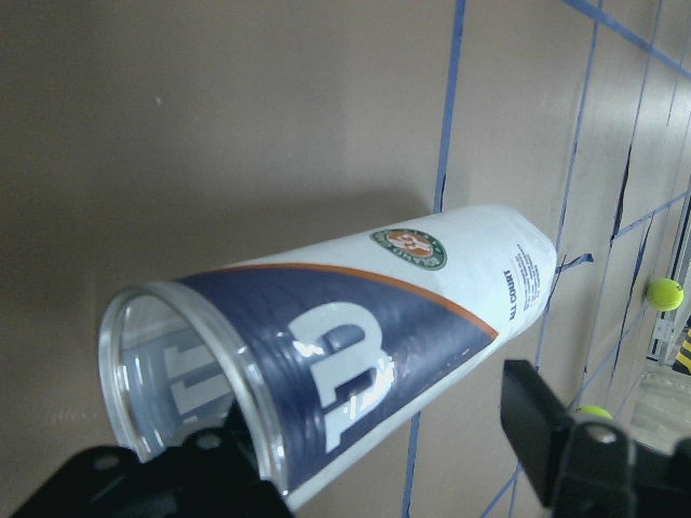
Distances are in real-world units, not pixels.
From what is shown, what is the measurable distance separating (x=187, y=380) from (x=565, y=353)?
564mm

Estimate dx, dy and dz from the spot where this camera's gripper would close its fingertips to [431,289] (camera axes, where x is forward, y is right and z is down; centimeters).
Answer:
(1.4, 1.5, -2.8)

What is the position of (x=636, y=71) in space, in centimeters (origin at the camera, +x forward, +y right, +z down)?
(58.2, 32.6, -21.5)

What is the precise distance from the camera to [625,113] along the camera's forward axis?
0.587 metres

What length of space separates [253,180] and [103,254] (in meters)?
0.060

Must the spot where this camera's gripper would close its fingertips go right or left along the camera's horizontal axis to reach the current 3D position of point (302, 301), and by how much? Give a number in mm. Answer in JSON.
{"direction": "left", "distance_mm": 26}

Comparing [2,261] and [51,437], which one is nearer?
[2,261]

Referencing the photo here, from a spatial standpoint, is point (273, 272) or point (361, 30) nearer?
point (273, 272)

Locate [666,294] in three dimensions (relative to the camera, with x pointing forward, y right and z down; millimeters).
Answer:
(999, 619, 73)

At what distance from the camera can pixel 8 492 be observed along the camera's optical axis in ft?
0.476

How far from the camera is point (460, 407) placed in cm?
39.8

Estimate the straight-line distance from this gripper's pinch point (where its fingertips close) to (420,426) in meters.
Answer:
0.209

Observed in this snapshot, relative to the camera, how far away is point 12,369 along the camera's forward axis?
139 millimetres

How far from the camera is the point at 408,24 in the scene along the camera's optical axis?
238 mm

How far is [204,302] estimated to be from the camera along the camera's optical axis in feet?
0.424

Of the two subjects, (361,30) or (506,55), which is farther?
(506,55)

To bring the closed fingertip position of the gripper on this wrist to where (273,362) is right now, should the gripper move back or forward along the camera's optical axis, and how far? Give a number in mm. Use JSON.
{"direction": "back", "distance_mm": 37}

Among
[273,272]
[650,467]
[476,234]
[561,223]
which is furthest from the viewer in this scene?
[561,223]

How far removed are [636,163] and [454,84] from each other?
1.713 feet

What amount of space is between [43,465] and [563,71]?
0.421 m

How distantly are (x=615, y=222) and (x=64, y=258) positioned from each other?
2.247 ft

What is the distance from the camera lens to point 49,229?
13.8 cm

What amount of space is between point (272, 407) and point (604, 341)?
79.9cm

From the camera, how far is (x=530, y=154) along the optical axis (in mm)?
391

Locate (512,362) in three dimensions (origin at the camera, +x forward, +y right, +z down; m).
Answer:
(0.144, 0.045, 0.030)

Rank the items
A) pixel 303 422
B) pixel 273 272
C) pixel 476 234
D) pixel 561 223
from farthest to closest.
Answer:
pixel 561 223, pixel 476 234, pixel 273 272, pixel 303 422

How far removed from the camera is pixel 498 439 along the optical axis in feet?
1.614
